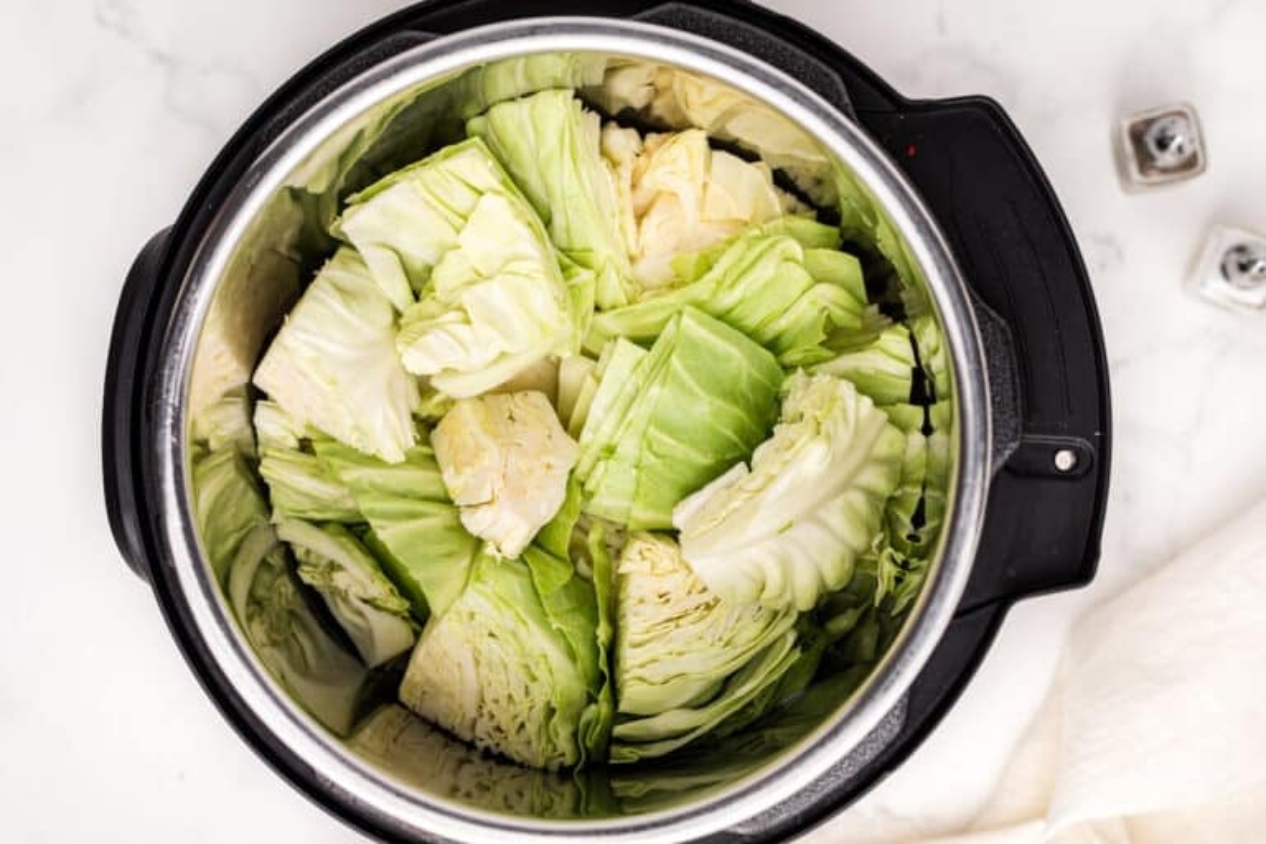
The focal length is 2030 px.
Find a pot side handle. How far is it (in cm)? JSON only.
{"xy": [1017, 340], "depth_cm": 54.6}
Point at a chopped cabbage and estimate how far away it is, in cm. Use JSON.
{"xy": [754, 299], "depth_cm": 55.9}
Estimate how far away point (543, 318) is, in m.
0.557
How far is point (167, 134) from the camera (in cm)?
60.8
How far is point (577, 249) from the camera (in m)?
0.564
